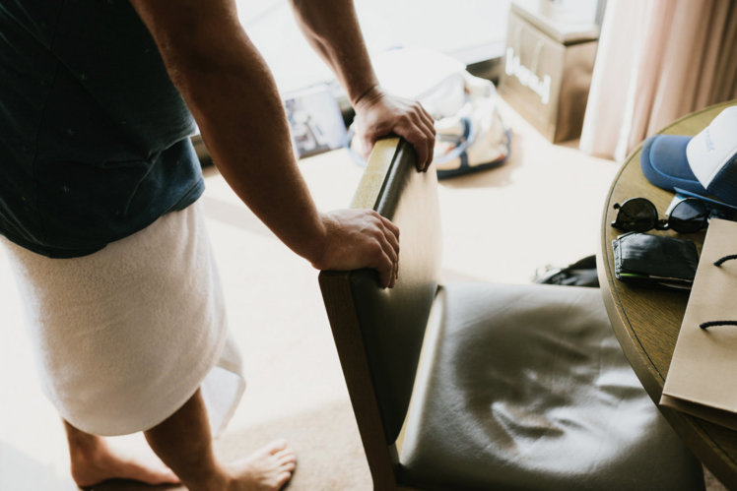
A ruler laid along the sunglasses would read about 13 centimeters.
